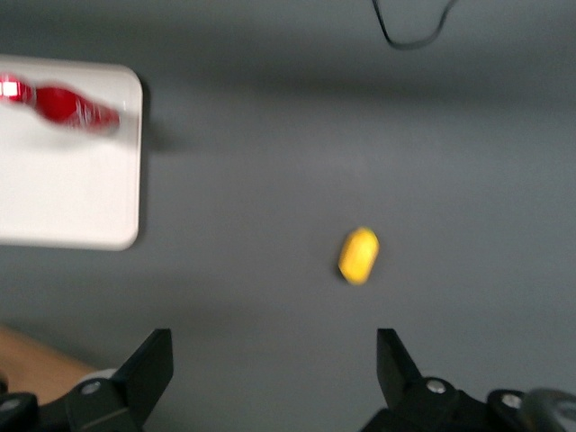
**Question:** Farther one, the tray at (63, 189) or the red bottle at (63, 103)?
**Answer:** tray

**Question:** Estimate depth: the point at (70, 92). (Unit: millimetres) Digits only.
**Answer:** 408

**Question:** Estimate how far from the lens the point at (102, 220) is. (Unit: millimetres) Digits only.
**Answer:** 531

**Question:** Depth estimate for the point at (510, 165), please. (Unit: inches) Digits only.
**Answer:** 22.2

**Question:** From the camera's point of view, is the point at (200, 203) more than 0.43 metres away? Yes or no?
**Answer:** Yes.

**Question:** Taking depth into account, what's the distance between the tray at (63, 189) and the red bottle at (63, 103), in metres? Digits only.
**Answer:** 0.173

